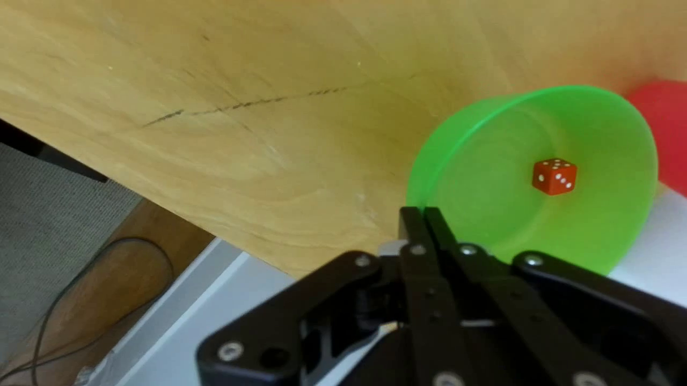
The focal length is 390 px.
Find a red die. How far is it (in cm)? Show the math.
Pixel: (555, 177)
Endpoints: (552, 195), (556, 158)
Span in the image = √((556 - 552)² + (195 - 158)²) = 37 px
True span ≈ 2.1 cm
Depth = focal length × true span / span in the image = 390 × 2.1 / 37 = 22.1 cm
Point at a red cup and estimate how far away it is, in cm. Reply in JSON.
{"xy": [663, 128], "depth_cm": 24.3}
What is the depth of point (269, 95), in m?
0.21
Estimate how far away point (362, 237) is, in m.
0.27
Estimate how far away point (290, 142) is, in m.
0.23
